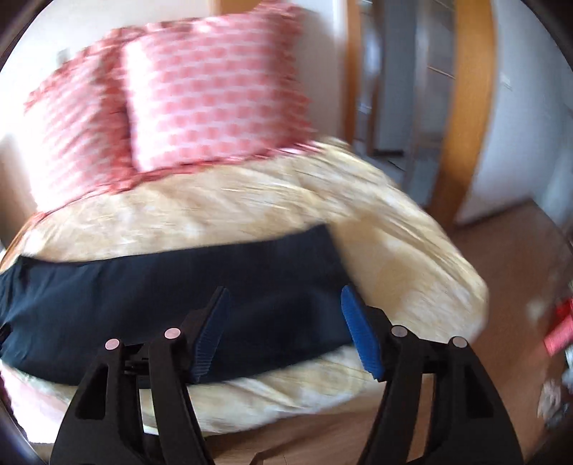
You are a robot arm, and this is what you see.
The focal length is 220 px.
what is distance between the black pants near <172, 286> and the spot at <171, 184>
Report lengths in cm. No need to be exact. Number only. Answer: 26
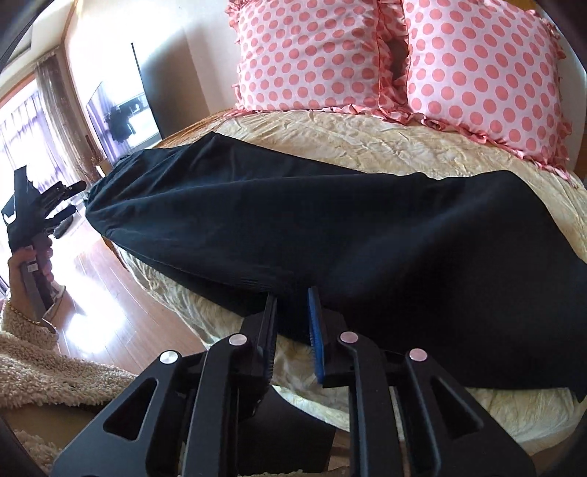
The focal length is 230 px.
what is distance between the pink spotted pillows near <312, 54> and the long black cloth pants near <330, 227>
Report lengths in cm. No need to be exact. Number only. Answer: 47
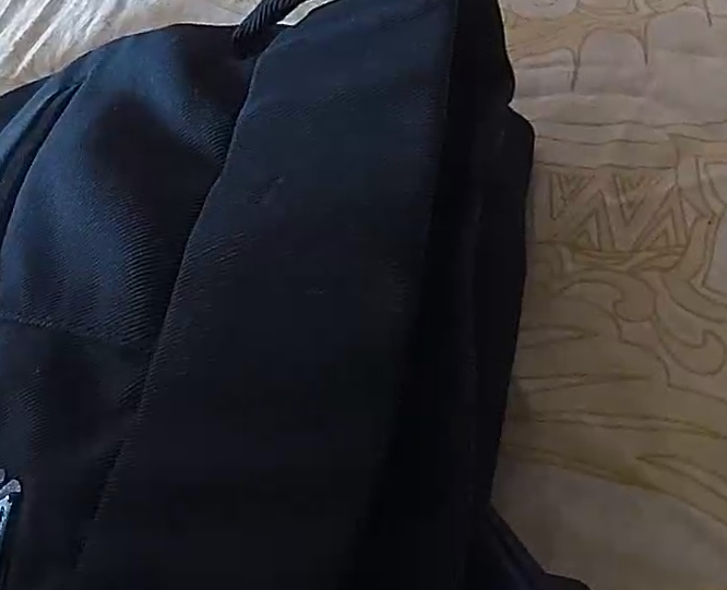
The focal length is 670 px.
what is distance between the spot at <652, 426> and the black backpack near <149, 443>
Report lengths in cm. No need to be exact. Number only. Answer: 9
